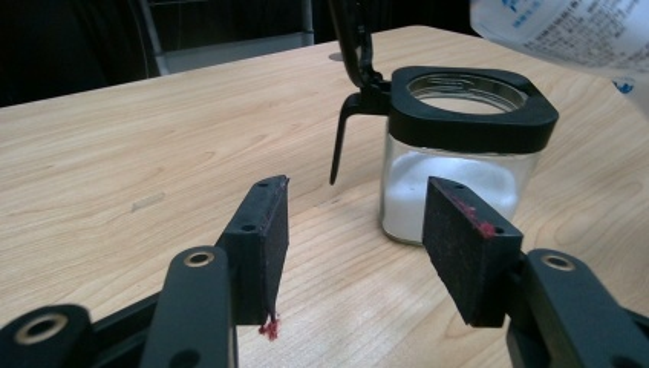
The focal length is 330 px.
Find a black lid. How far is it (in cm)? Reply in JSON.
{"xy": [512, 132], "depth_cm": 13.7}
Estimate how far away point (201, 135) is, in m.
0.305
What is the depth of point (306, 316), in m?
0.157
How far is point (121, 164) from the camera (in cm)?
26.8
